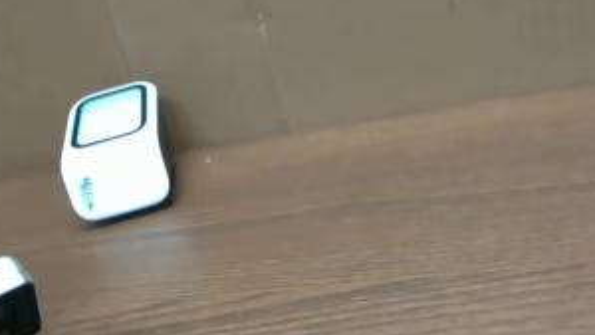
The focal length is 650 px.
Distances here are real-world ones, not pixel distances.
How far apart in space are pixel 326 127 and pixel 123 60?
0.219m

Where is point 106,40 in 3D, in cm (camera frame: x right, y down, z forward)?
(-19.5, -13.0, 64.9)

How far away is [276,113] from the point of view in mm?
654

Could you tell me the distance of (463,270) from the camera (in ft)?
1.312

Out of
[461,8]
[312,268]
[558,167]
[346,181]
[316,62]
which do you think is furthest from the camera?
[316,62]

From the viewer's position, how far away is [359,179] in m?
0.536

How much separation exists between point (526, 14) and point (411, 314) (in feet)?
1.051

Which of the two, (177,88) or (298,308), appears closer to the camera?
(298,308)

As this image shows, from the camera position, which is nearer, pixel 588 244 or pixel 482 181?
pixel 588 244

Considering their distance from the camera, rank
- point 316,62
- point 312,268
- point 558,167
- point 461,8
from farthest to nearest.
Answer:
1. point 316,62
2. point 461,8
3. point 558,167
4. point 312,268

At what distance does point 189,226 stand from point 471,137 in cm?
25.0

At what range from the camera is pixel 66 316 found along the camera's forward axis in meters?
0.462

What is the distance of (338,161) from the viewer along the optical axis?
57.2 centimetres

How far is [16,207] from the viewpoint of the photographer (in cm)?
66.7

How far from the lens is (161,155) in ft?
1.827

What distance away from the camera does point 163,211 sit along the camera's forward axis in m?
0.572

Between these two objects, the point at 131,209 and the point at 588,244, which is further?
the point at 131,209

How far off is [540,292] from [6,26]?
576 millimetres

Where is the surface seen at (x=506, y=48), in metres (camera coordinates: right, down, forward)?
(0.189, -0.108, 0.583)

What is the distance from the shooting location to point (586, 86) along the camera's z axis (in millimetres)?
583

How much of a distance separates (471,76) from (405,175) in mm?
143

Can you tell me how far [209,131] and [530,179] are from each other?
0.338 m

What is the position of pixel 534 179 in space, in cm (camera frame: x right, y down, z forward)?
(17.2, 0.8, 47.1)
